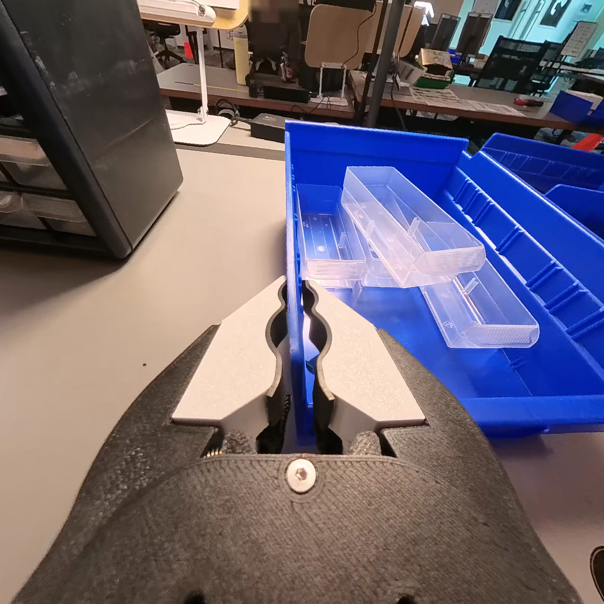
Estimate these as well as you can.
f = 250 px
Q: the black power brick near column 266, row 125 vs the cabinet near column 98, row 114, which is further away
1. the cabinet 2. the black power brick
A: 2. the black power brick
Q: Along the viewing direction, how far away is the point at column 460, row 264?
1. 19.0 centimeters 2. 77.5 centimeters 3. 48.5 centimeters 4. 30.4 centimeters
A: 1. 19.0 centimeters
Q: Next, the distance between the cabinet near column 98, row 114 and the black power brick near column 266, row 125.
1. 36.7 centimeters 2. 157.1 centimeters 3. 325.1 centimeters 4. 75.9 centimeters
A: 1. 36.7 centimeters
